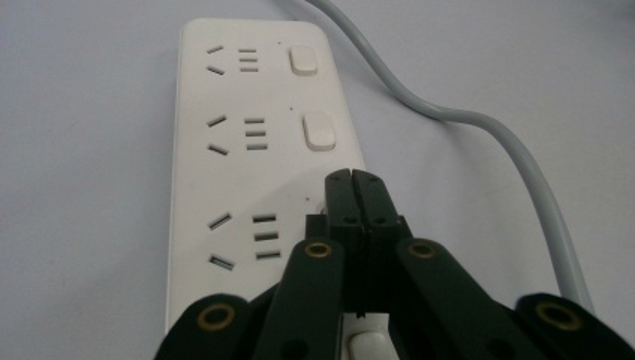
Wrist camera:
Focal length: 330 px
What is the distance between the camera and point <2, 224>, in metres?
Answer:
about 0.12 m
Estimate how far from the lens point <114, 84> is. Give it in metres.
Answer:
about 0.16 m
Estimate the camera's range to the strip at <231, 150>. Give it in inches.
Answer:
about 5 in
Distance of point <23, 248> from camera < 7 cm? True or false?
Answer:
false
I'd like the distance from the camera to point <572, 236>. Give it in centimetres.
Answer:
about 16 cm
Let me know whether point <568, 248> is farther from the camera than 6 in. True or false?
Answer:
false
